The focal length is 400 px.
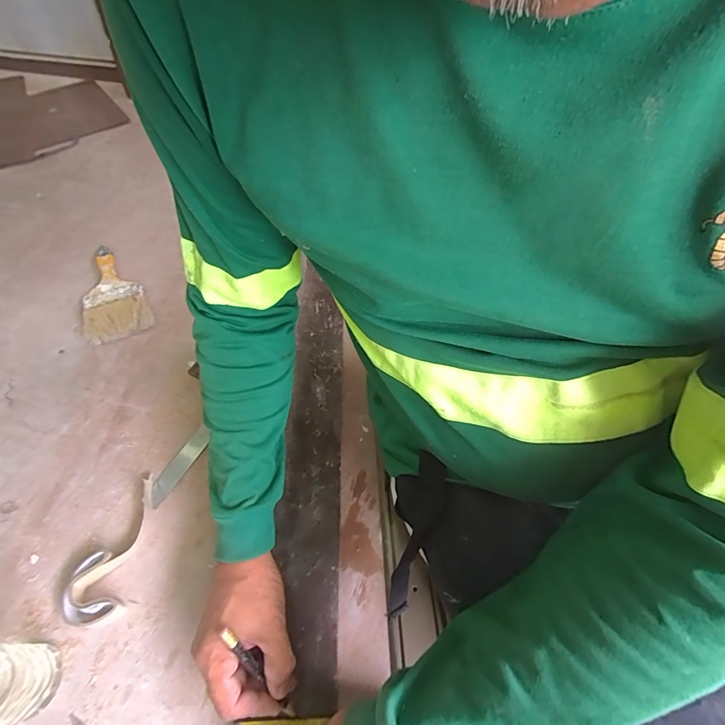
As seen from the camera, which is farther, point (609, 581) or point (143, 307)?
point (143, 307)

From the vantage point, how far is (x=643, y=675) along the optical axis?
19.7 centimetres

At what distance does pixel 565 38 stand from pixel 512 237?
3.17 inches

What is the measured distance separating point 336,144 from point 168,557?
0.477 m

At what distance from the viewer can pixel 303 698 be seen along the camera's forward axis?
1.267 ft

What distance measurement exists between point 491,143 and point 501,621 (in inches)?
11.14

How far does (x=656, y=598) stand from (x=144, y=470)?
1.781 ft

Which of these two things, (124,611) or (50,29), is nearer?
(124,611)

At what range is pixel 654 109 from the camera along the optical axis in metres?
0.142

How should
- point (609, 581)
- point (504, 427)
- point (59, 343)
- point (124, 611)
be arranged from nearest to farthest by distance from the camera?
point (609, 581), point (504, 427), point (124, 611), point (59, 343)

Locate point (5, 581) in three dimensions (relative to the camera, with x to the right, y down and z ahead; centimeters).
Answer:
(-39.9, 24.6, 44.7)

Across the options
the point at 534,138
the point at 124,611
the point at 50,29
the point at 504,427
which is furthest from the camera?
the point at 50,29

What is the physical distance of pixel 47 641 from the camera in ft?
1.354

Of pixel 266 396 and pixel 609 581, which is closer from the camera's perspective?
pixel 609 581

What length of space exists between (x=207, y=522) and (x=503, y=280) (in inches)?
17.70

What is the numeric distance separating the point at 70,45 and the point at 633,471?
167.5cm

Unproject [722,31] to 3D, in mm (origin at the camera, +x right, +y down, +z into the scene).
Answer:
(114, -105, 127)

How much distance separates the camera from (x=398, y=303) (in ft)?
0.795

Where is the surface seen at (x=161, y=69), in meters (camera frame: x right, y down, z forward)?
(-0.099, -0.144, 0.196)

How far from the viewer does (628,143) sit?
0.496ft

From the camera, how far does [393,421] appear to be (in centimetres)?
39.1

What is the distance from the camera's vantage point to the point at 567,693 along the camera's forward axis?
21.3cm

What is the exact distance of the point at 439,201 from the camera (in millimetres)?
200
